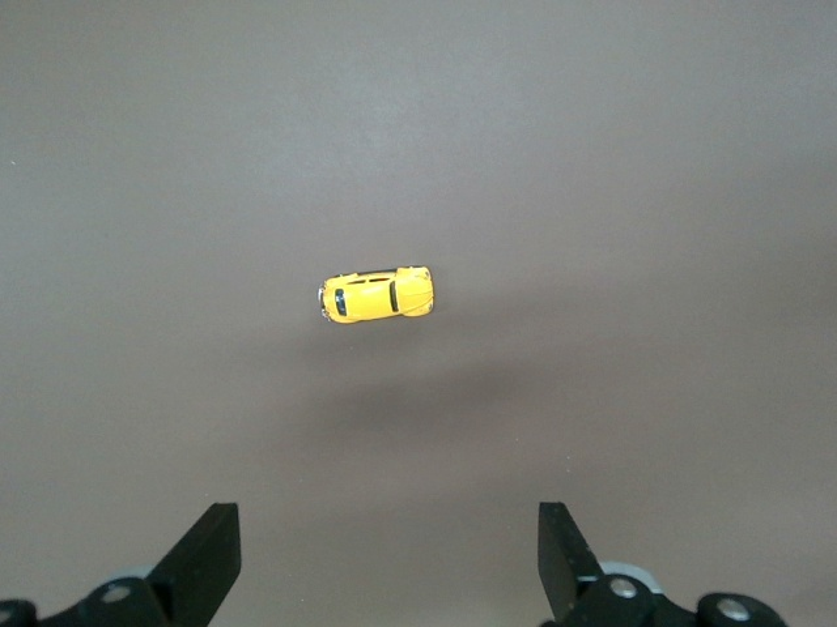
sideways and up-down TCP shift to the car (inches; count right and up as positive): -1, 2
